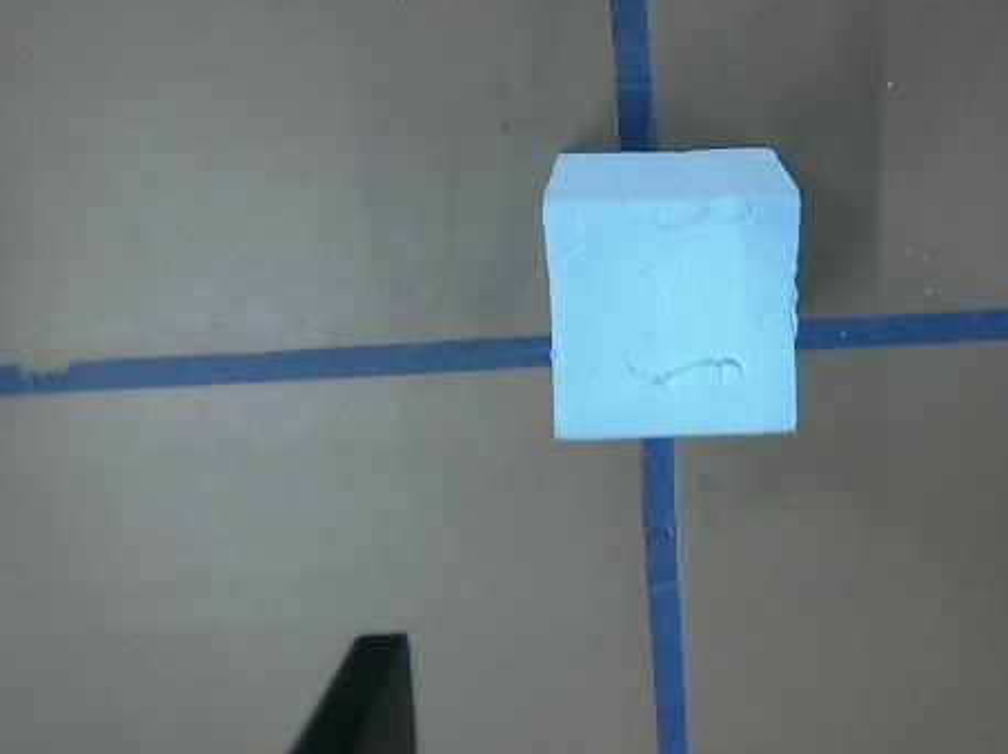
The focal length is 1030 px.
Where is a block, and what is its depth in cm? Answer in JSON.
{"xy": [670, 245], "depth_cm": 22.3}
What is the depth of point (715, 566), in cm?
29.6
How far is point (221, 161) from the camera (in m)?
0.261
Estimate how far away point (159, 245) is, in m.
0.267
